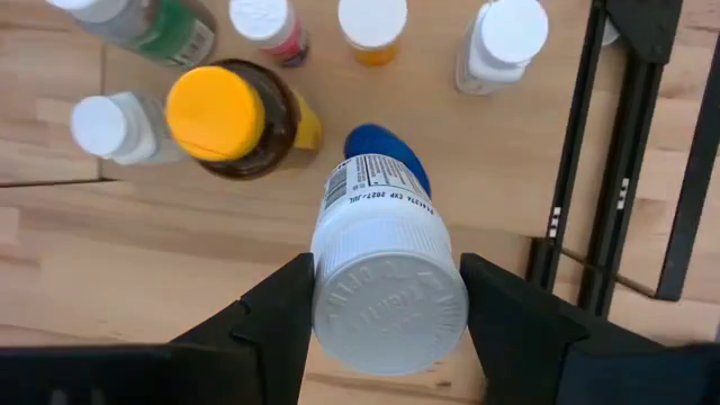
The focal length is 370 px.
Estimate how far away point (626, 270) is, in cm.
35.2
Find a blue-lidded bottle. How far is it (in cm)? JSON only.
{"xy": [378, 138], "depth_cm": 22.8}
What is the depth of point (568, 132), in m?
0.324
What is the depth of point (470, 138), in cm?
30.6
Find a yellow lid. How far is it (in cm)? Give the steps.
Location: (216, 113)
Opposite edges: (167, 114), (263, 114)
Apparent size = 263 − 167 = 96 px
Physical size ≈ 4.9 cm
Distance = focal length × physical size / apparent size = 370 × 4.9 / 96 = 18.9 cm
